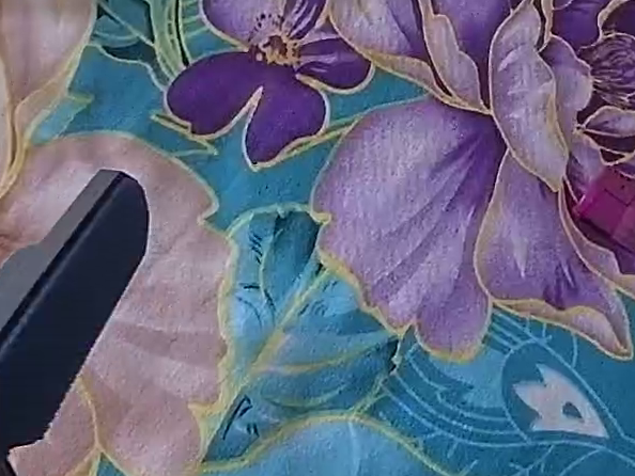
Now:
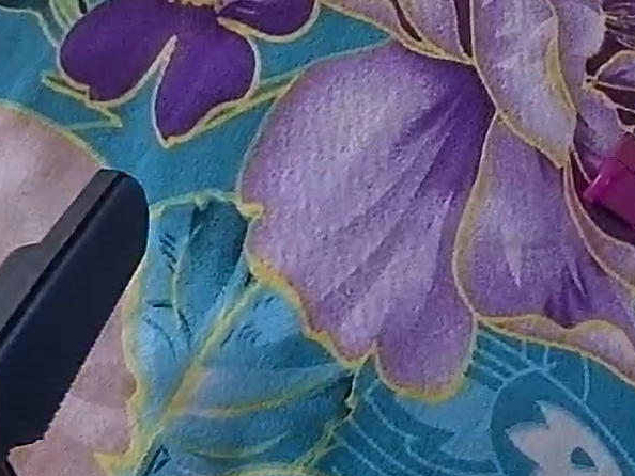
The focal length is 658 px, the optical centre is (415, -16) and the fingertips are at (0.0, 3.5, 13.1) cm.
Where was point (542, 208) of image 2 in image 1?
[542, 220]
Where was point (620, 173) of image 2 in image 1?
[600, 195]
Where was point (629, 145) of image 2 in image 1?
[609, 175]
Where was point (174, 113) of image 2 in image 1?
[261, 145]
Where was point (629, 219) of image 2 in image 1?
[607, 230]
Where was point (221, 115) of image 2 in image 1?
[299, 147]
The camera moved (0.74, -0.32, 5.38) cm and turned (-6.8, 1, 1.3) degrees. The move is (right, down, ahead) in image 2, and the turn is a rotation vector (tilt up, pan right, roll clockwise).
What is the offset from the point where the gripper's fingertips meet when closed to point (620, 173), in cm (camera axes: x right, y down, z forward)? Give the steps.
In image 1: (600, 195)
Lens distortion: too large to triangulate
Depth by eye ≈ 14.2 cm
Right of the camera ≈ 4.7 cm
Down from the camera ≈ 4.4 cm
From the fingertips = (right, down, depth) - fingertips = (4.7, 4.4, 14.2) - (0.0, 3.5, 13.1) = (4.7, 0.9, 1.1) cm
Between the fingers? maybe
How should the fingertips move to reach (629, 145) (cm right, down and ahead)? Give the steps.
In image 1: (609, 175)
Lens distortion: too large to triangulate
Depth by eye ≈ 14.6 cm
Right of the camera ≈ 5.0 cm
Down from the camera ≈ 3.8 cm
From the fingertips = (right, down, depth) - fingertips = (5.0, 3.8, 14.6) - (0.0, 3.5, 13.1) = (5.0, 0.3, 1.5) cm
Between the fingers? no
